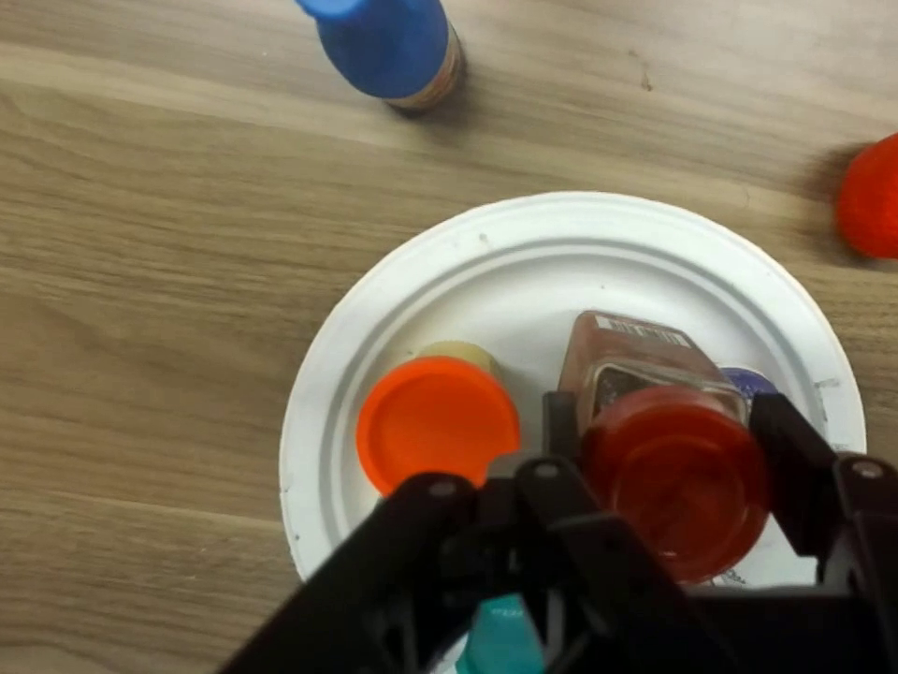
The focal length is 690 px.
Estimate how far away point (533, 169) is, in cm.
24.7
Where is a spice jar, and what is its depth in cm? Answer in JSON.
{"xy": [673, 471], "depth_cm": 14.6}
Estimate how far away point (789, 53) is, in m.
0.240
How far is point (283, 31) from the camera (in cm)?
23.4
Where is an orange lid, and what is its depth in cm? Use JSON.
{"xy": [437, 424], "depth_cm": 21.2}
